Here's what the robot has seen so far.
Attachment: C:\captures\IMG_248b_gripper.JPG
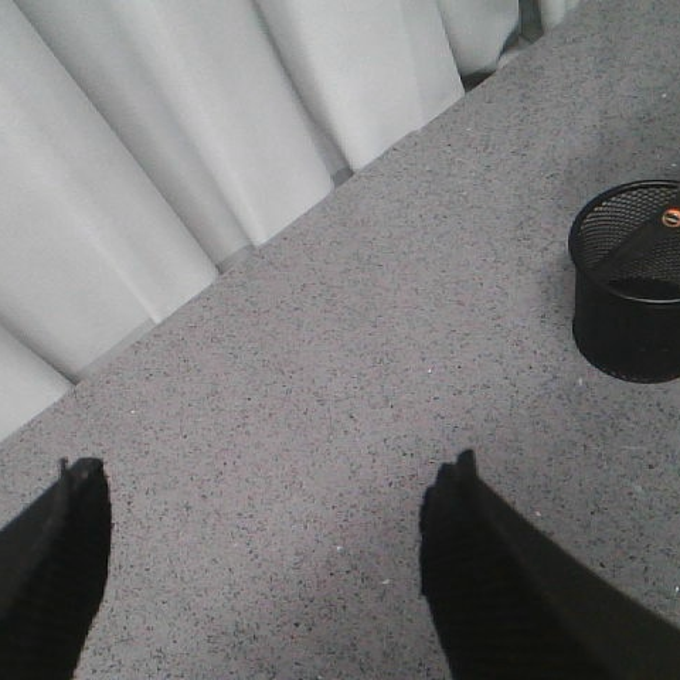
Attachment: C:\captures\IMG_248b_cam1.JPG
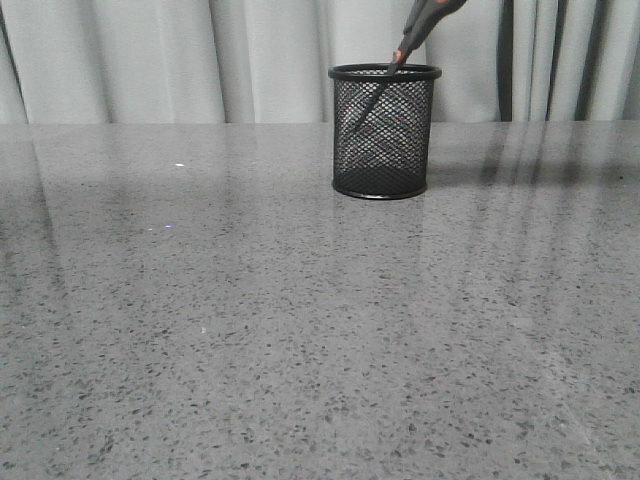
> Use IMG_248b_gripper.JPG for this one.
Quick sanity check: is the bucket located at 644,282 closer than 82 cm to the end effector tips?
Yes.
